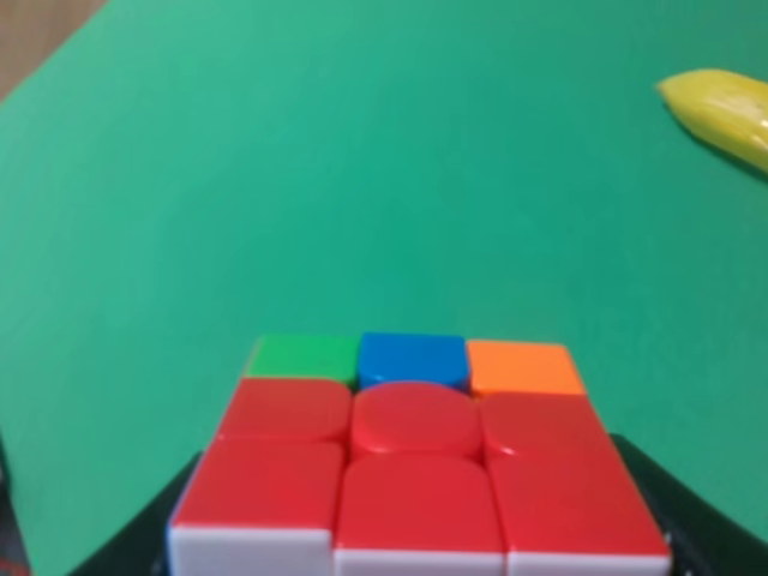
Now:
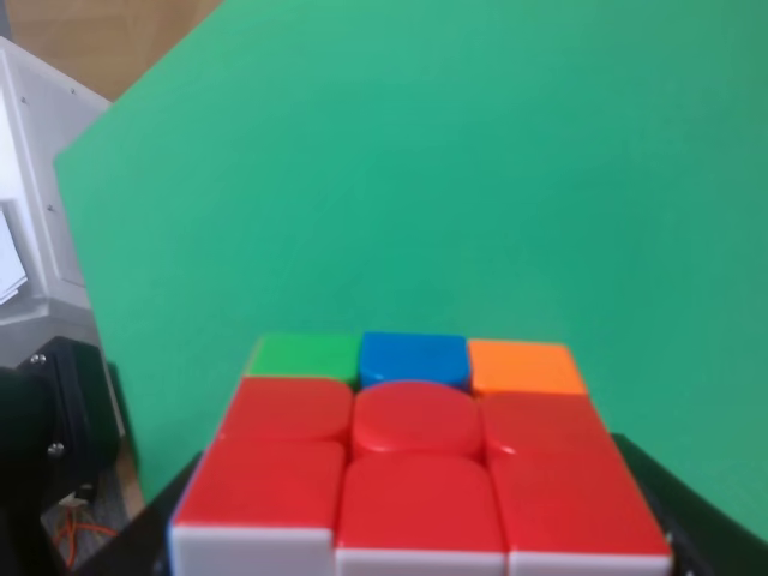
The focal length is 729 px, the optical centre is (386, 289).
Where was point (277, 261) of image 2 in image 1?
[154, 284]
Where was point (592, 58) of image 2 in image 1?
[446, 72]
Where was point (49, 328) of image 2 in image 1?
out of view
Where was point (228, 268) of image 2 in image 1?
[104, 294]
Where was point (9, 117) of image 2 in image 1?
out of view
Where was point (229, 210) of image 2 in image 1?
[103, 235]
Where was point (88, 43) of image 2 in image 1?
out of view
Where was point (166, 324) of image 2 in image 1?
[41, 356]
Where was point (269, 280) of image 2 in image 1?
[146, 304]
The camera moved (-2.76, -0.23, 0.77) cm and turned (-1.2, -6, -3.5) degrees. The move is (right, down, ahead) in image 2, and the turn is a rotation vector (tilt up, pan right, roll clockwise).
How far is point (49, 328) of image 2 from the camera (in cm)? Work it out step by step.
In image 1: out of view, so can't triangulate
Estimated depth ≈ 67.4 cm
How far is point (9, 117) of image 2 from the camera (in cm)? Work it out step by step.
In image 1: out of view, so can't triangulate
Estimated depth ≈ 73.7 cm
